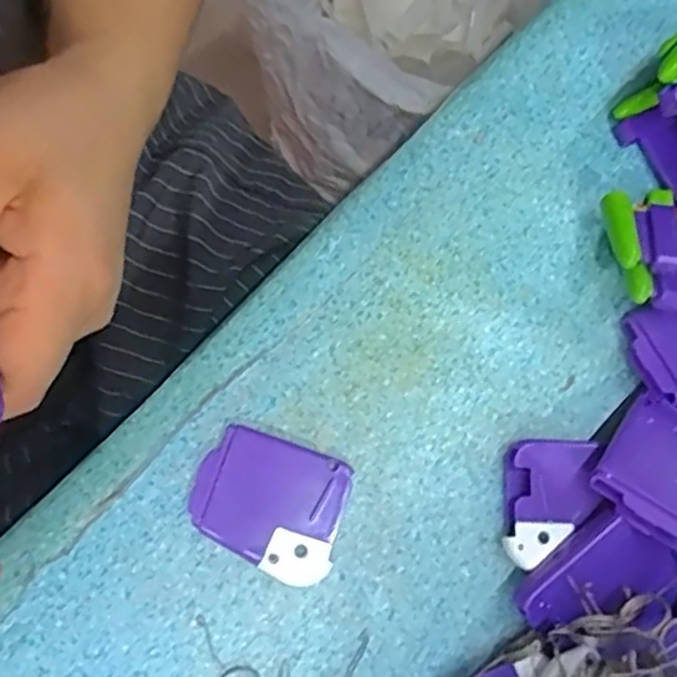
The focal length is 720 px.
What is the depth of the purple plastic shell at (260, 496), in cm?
30.0
